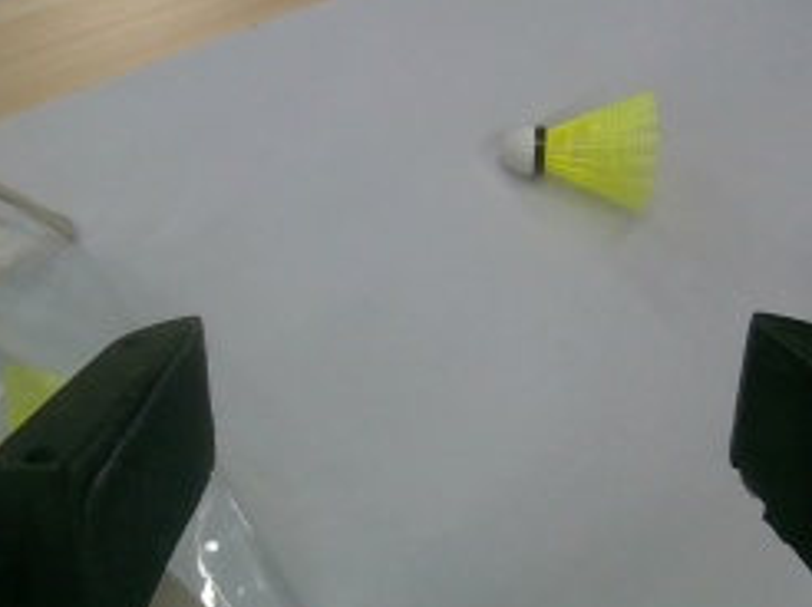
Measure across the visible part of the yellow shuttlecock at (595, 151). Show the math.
Physical size ≈ 8.1 cm
Endpoints: (503, 151), (658, 151)
Size in the image = 658 - 503 = 155 px
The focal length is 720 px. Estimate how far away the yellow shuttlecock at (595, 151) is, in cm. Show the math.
Distance = focal length · physical size / size in the image = 720 · 8.1 / 155 = 37.6 cm
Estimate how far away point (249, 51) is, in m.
0.406
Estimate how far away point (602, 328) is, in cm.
37.6
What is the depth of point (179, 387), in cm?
8.8
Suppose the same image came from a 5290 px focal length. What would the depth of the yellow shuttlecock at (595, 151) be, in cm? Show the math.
Distance = focal length · physical size / size in the image = 5290 · 8.1 / 155 = 276.4 cm
